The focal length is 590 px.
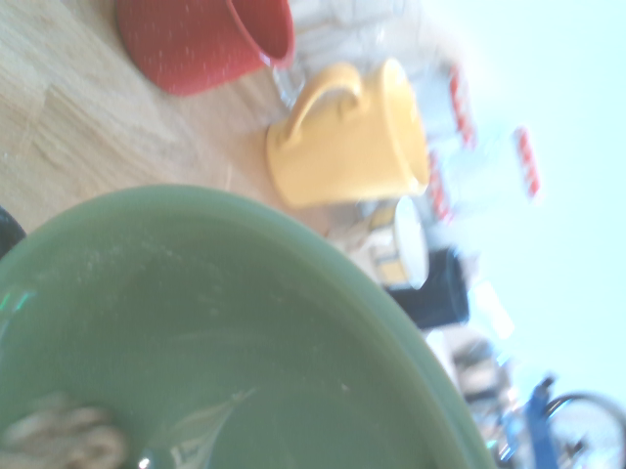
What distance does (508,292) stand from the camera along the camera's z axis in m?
0.622

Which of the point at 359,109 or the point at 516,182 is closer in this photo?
the point at 359,109

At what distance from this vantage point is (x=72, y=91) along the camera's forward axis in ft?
0.953

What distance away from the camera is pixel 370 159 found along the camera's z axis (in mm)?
399

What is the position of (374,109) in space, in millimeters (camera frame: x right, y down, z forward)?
(39, -78, 386)

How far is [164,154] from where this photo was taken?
0.348m

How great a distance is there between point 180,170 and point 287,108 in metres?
0.176

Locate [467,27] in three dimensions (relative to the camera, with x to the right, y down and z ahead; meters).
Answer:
(0.121, -0.160, 0.474)

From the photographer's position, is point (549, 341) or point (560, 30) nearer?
point (560, 30)

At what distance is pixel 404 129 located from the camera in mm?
424

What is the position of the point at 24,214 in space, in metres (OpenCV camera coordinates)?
(-0.121, -0.006, 0.250)

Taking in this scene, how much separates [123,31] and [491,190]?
0.359 metres

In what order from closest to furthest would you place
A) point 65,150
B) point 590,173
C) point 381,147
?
1. point 65,150
2. point 381,147
3. point 590,173

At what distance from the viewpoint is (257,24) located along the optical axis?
365mm

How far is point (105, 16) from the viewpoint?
324mm

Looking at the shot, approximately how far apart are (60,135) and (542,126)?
39.4 cm

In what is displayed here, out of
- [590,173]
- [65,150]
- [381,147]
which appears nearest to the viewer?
[65,150]

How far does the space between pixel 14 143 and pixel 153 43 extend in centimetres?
10.7

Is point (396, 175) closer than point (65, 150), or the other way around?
point (65, 150)

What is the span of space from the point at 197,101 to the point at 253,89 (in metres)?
0.083

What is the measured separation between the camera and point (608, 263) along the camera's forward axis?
579 mm

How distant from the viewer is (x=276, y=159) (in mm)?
448

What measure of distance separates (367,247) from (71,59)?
25.6cm
